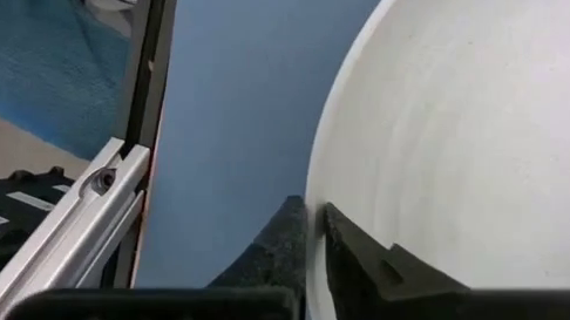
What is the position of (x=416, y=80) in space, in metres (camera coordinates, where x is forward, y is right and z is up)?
(0.121, 0.042, 0.025)

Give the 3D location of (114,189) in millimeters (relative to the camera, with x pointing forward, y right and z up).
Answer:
(141, -64, -11)

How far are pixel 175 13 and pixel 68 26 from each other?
28.0 cm

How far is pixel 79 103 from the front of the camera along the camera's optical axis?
0.354 meters

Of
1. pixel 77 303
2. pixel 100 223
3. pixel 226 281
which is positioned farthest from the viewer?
pixel 100 223

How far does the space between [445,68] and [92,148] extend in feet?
1.126

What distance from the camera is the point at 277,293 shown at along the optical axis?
0.118 ft

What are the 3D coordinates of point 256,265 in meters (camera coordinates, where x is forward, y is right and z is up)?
(0.066, -0.005, -0.018)

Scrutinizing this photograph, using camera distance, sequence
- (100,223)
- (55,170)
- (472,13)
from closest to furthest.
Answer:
(472,13) → (100,223) → (55,170)

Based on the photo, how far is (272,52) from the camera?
14.5 cm

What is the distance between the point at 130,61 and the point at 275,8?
63mm

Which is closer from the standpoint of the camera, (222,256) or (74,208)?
(74,208)

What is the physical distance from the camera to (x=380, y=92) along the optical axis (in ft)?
0.397

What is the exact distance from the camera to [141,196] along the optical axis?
0.154 meters

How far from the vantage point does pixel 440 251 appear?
13.0 cm

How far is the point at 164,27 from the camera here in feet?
0.479

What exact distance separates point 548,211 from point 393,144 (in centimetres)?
5.2

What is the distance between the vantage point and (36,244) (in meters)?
0.129

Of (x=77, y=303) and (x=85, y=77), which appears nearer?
(x=77, y=303)

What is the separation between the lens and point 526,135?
12.0 cm

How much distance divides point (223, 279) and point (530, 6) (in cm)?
11.7

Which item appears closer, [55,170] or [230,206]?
[230,206]
